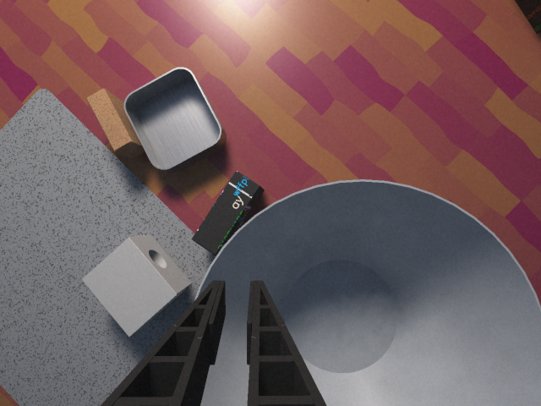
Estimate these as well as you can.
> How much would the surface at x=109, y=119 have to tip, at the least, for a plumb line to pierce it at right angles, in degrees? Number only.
0
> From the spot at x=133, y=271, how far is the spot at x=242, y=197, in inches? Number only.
4.2
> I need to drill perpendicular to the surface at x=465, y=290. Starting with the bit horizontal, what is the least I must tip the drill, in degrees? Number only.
36
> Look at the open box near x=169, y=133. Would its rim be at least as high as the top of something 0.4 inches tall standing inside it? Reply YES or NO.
YES
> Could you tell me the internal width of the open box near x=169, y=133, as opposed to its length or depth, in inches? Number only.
2.6
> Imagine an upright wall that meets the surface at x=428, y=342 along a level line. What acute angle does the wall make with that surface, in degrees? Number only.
37
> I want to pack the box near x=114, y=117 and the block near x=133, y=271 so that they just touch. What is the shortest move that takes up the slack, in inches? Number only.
2.9
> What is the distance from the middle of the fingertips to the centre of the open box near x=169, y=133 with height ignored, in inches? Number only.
5.7
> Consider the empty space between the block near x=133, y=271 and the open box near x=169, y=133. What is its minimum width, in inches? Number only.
2.4
